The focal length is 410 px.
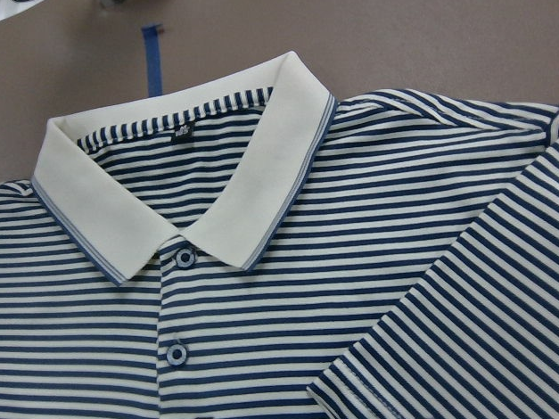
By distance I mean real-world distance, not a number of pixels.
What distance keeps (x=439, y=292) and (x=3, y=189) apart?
267mm

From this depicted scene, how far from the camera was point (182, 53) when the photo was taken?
278mm

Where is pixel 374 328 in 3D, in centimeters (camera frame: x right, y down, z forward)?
(4.5, 5.6, 19.6)

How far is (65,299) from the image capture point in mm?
234

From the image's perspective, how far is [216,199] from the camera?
234 millimetres

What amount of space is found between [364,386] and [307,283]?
0.054 meters

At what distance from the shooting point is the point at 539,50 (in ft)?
0.755

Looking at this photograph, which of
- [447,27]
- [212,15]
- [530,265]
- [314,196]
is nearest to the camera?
[530,265]

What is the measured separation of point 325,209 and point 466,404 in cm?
11.0

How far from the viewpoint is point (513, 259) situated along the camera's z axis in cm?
19.2

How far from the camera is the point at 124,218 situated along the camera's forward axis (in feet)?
0.773

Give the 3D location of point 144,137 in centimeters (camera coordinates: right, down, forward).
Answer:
(-8.2, -4.4, 25.1)

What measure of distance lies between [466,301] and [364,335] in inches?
1.98

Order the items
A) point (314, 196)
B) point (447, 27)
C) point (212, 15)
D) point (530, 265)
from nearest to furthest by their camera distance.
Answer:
point (530, 265) → point (314, 196) → point (447, 27) → point (212, 15)

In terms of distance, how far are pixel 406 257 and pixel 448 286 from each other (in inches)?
0.92

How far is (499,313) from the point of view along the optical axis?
0.187 meters

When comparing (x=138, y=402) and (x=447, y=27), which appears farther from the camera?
(x=447, y=27)

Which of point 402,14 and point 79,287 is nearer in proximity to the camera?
point 79,287

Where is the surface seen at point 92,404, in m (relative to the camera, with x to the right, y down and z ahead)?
(-0.097, 0.101, 0.212)

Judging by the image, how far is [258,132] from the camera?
0.769 ft

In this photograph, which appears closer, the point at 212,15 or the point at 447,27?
the point at 447,27

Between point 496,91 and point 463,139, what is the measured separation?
0.038 m

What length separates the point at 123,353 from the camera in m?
0.217
